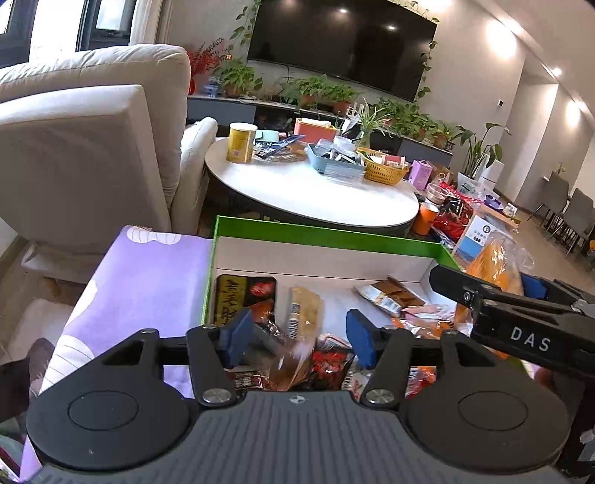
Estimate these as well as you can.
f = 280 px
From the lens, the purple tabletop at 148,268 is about 10.7 in away.
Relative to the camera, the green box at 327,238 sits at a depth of 11.5 in.
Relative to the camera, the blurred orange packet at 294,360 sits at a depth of 8.0 in.
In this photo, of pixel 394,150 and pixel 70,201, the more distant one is pixel 394,150.
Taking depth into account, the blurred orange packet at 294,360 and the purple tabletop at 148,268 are 7.2 in apart.
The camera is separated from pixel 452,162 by 100.0 in.
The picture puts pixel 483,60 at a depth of 75.0 in.
